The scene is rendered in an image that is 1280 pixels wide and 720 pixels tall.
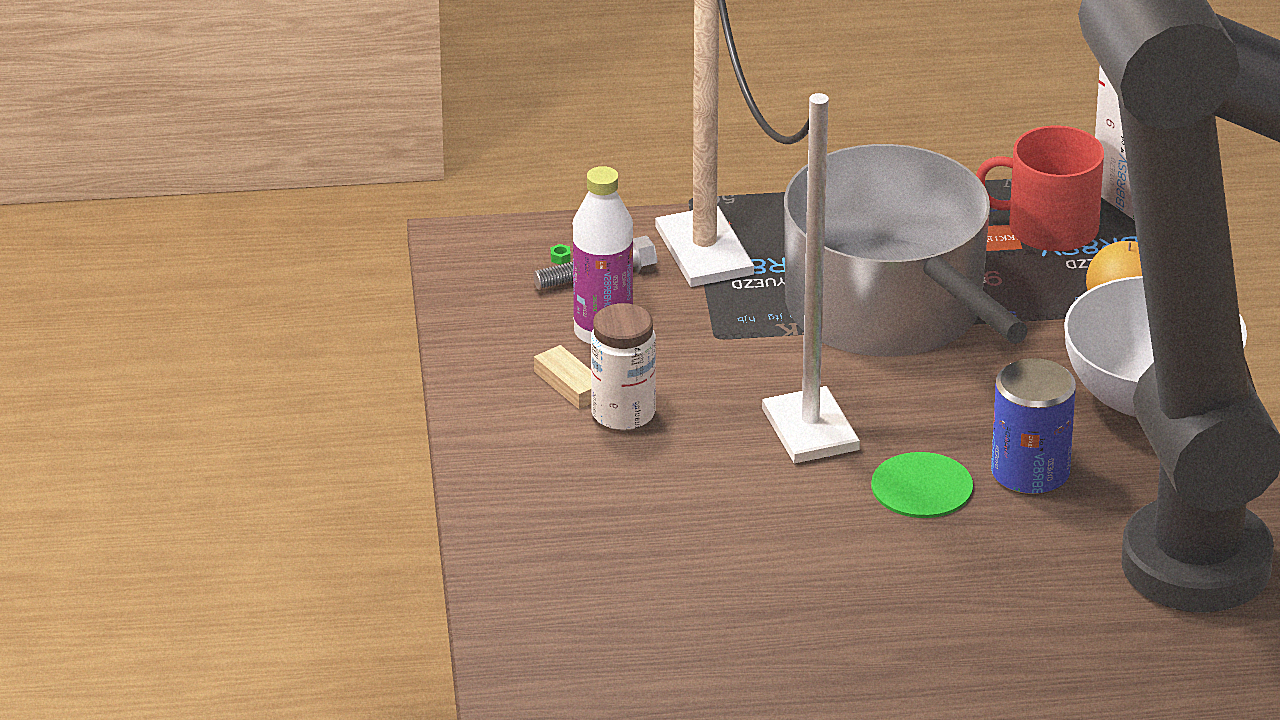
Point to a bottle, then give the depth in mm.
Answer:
(601, 251), 4733 mm

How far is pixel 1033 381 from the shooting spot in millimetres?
4572

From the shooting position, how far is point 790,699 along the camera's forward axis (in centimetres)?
438.1

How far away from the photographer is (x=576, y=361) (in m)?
4.750

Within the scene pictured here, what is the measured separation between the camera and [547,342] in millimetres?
4805

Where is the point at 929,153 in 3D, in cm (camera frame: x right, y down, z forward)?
(28.5, -20.4, 486.4)

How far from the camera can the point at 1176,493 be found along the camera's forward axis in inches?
174.81

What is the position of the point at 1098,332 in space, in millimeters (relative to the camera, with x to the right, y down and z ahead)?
(442, -27, 4761)

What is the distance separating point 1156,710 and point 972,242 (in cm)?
58.7

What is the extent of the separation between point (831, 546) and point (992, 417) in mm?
252

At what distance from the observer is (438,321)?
483.3 centimetres

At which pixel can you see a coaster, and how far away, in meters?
(922, 485), 4.619 meters

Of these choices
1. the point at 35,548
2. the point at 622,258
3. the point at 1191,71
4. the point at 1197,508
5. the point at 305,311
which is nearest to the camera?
the point at 1191,71

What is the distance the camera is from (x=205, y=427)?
18.875ft

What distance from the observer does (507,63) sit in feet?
20.891

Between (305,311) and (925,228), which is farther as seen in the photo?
(305,311)

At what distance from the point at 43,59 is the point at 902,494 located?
1755 millimetres

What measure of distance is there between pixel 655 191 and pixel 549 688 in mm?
1818

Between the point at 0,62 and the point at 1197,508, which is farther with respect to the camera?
the point at 0,62
